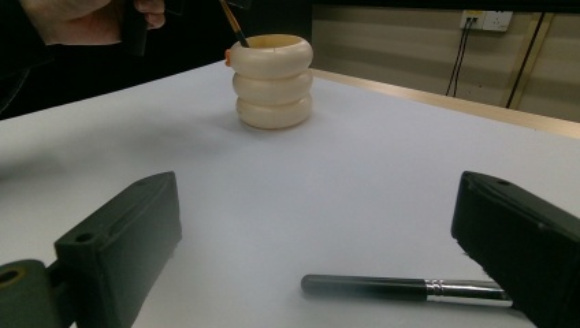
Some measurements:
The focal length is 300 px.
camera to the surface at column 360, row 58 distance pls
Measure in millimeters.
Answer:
1592 millimeters.
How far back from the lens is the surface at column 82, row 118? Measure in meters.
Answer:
0.441 meters.
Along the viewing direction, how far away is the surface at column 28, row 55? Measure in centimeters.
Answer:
28.1 centimeters.
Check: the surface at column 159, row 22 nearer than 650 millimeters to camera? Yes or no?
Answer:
Yes.
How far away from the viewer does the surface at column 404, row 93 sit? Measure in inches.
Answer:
20.2 inches.
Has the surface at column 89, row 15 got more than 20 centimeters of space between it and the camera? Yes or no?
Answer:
Yes.
